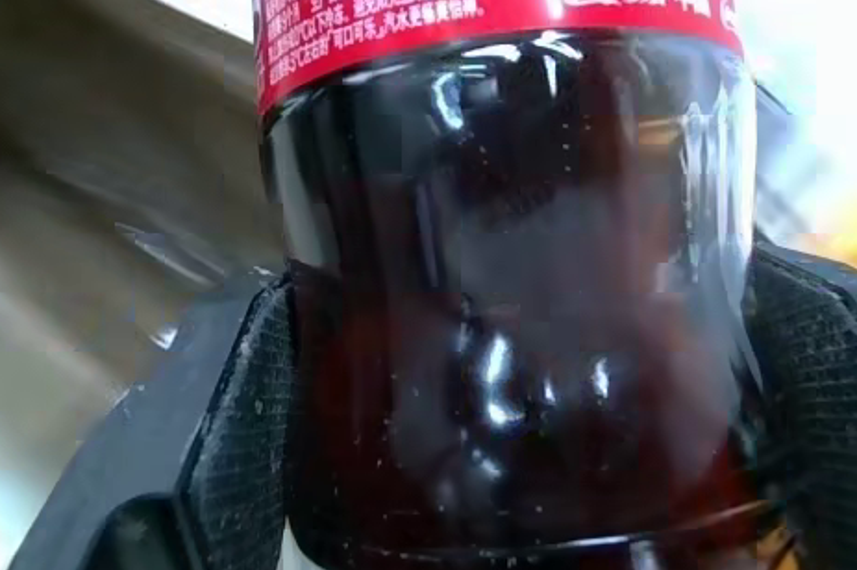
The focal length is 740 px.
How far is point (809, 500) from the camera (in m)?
0.08
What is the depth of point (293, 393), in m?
0.08
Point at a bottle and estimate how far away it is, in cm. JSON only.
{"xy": [537, 452], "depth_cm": 6.9}
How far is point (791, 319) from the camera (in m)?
0.08
